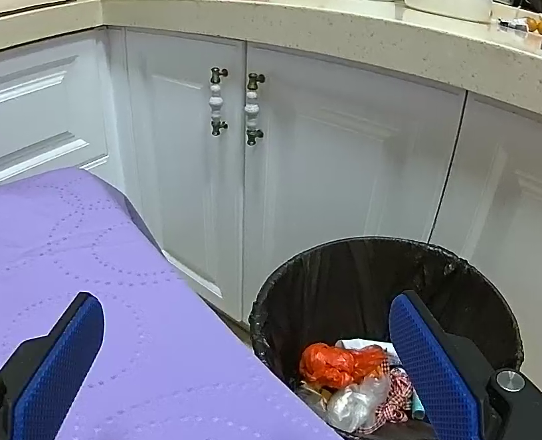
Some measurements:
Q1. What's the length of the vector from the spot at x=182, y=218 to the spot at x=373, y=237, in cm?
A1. 53.7 centimetres

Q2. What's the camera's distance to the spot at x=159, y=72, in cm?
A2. 73.6 centimetres

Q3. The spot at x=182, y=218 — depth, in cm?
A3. 91.0 centimetres

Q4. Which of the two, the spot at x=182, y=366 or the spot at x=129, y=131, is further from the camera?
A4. the spot at x=129, y=131

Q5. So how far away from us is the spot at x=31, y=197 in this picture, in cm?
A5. 39.0 centimetres

